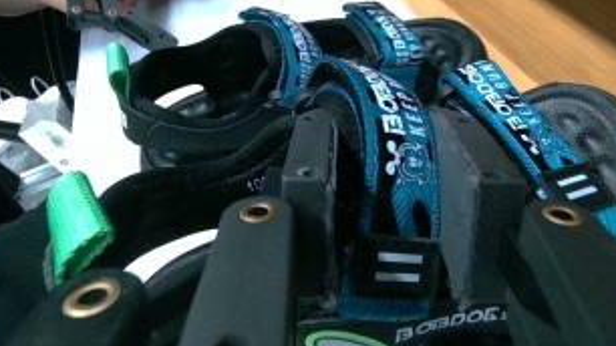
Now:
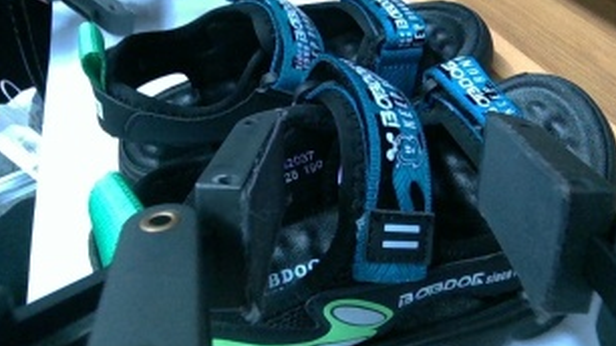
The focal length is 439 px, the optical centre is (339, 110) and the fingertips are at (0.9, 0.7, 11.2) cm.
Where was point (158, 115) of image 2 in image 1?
[175, 126]
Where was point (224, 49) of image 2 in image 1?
[237, 62]
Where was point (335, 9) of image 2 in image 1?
[340, 26]
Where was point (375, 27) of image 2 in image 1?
[375, 46]
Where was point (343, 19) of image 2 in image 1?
[346, 35]
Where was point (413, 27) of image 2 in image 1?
[410, 47]
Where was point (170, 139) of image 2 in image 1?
[186, 147]
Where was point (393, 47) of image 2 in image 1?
[391, 65]
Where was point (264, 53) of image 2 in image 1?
[271, 71]
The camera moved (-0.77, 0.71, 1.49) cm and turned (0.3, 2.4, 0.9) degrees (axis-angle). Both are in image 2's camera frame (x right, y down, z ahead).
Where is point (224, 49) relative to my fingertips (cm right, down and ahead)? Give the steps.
Match in image 1: (237, 62)
Lens distortion: small
Without the rotation = (237, 62) rotated by (-0.3, -2.4, -0.9) degrees = (217, 66)
Parallax in y = 66 - 49 = 17 px
Pixels from centre = 66 - 110 = -44 px
Depth = (focal length × move down - pixels from centre × move ahead) / parallax = (439 × 0.71 - (-44) × 1.49) / 17 = (311.69 - (-65.56)) / 17 = 377.25 / 17 = 22.2 cm
Right of the camera = (x - centre x) × depth / focal length = (224 - 339) × 22.2 / 439 = -5.8 cm
Down from the camera = (y - centre y) × depth / focal length = (49 - 110) × 22.2 / 439 = -3.1 cm
From the fingertips = (right, down, depth) - fingertips = (-5.8, -3.1, 22.2) - (0.9, 0.7, 11.2) = (-6.7, -3.8, 11.0) cm
Would closing now pinch that exact spot? no
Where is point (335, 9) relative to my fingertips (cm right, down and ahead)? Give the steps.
Match in image 1: (340, 26)
Lens distortion: small, but the parallax is too slight for a reliable depth
Depth ≈ 21.1 cm
Right of the camera = (x - centre x) × depth / focal length = (335 - 339) × 21.1 / 439 = -0.2 cm
Down from the camera = (y - centre y) × depth / focal length = (9 - 110) × 21.1 / 439 = -4.9 cm
From the fingertips = (right, down, depth) - fingertips = (-0.2, -4.9, 21.1) - (0.9, 0.7, 11.2) = (-1.1, -5.6, 9.9) cm
Would closing now pinch that exact spot? no
